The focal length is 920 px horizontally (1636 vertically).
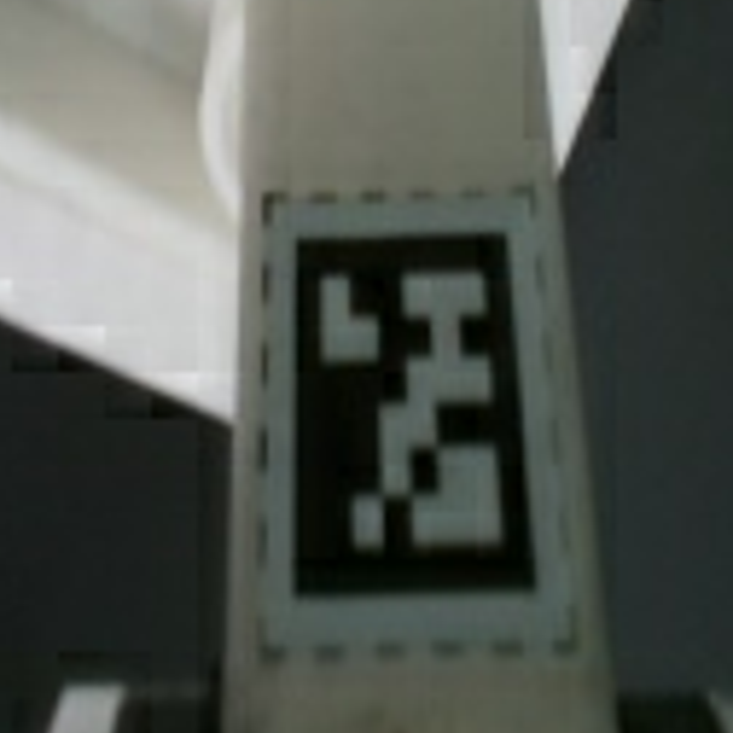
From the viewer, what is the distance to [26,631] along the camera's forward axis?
0.262m

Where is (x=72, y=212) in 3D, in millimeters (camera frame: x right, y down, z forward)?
(-55, -16, 170)

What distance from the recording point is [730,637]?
0.873 feet

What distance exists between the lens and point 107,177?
0.171m

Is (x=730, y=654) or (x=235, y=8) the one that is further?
(x=730, y=654)

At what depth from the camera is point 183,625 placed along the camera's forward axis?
0.856 feet

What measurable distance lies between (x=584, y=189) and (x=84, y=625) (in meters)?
0.154

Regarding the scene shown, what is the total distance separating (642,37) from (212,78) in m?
0.090

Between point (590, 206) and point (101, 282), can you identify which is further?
point (590, 206)

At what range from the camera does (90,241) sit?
0.172 metres

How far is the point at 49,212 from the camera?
0.555 feet

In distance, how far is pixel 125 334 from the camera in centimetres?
18.1

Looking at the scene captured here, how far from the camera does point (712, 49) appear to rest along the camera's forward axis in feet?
0.630

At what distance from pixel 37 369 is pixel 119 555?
0.041m

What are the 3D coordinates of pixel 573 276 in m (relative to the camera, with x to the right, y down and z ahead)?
(0.048, -0.012, 0.215)

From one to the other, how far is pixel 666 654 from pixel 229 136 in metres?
0.167

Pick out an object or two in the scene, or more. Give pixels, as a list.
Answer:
- leg (404, 212)

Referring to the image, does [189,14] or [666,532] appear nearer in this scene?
[189,14]
